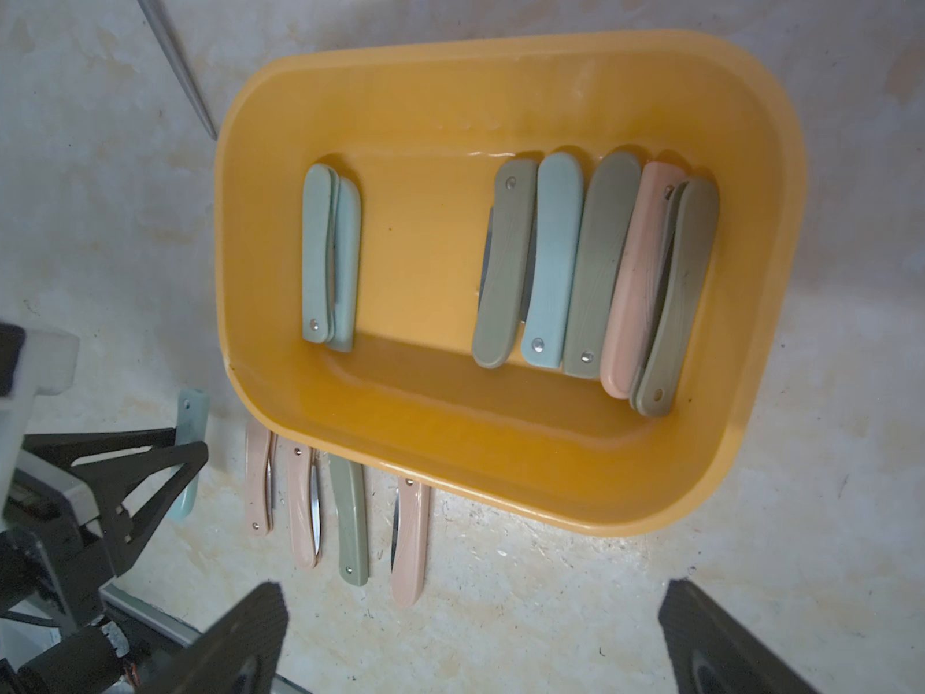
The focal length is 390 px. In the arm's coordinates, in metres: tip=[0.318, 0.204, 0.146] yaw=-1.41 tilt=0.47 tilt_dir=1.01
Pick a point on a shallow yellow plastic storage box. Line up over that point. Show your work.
Shallow yellow plastic storage box: pixel (517, 437)
Spot straight below the gripper: (564, 423)
Gap right in the image ≈ -0.022 m
Gap up in the image ≈ -0.007 m
Image right, in the arm's axes = (cos(yaw), sin(yaw)) = (cos(-1.41), sin(-1.41)) = (0.160, -0.987)
Image up, in the arm's axes = (-sin(yaw), cos(yaw)) = (0.987, 0.160)
Move = gap right * image right + gap up * image up = -0.022 * (0.160, -0.987) + (-0.007) * (0.987, 0.160) = (-0.010, 0.021) m
Goal = tip + move = (0.318, 0.204) + (-0.010, 0.021) = (0.308, 0.225) m
Length of the move = sqrt((-0.010)^2 + 0.021^2) = 0.023 m
Lined up to begin with (within 0.02 m)? 0.023 >= 0.02, so no
